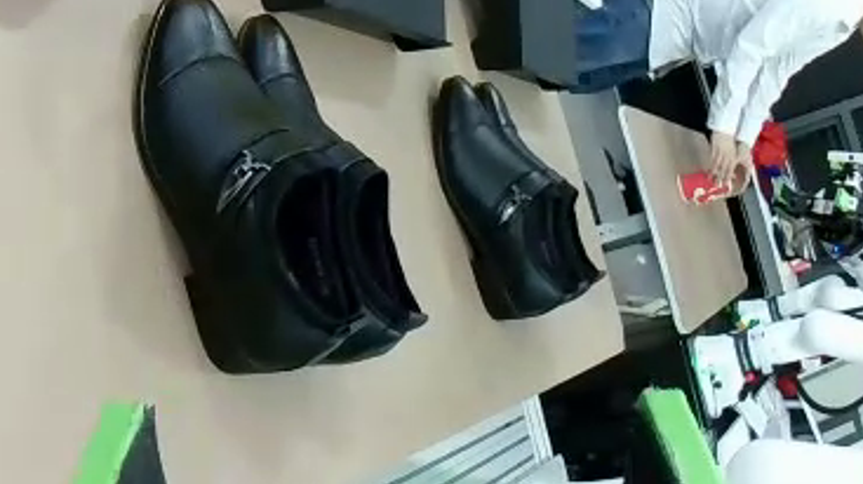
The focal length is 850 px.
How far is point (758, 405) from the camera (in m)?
2.404
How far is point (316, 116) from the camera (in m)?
0.628
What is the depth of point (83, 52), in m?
0.522
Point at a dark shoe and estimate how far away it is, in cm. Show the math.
Position in the image: (248, 186)
Endpoints: (163, 204), (324, 150)
Size in the image = √((324 − 163)² + (204 − 150)²) = 170 px
Physical size ≈ 11.0 cm
Distance = focal length × physical size / size in the image = 850 × 11.0 / 170 = 55.0 cm
